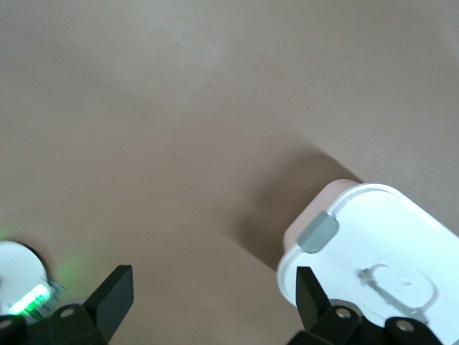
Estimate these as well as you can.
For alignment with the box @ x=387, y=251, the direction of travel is right.
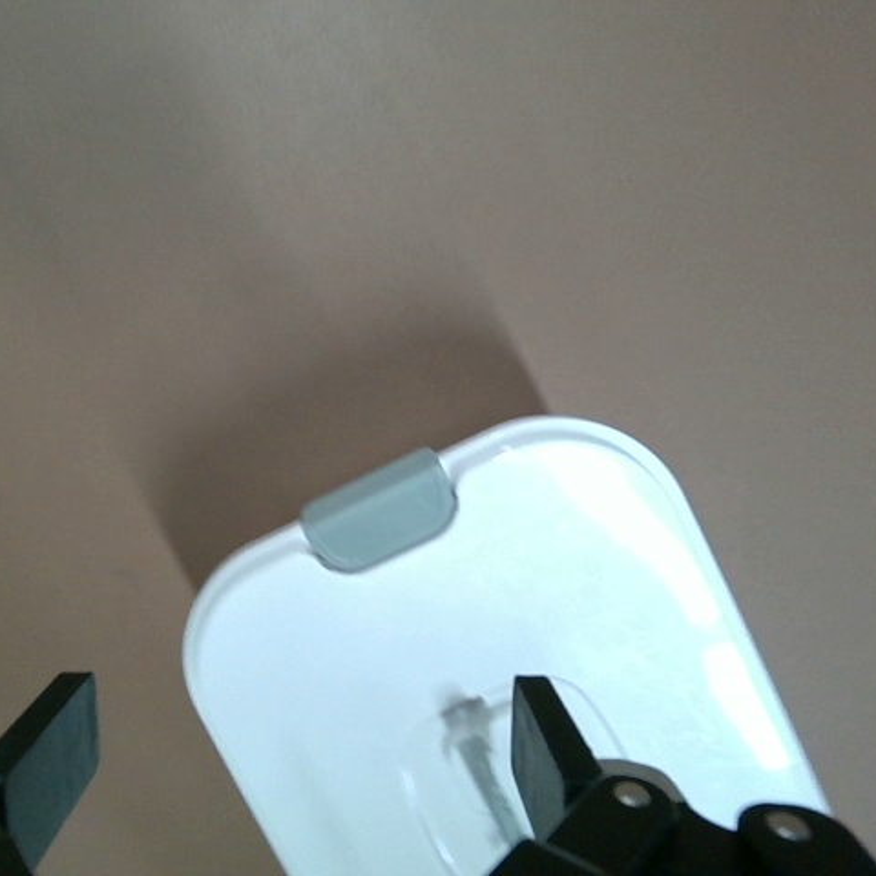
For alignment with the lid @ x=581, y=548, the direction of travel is right.
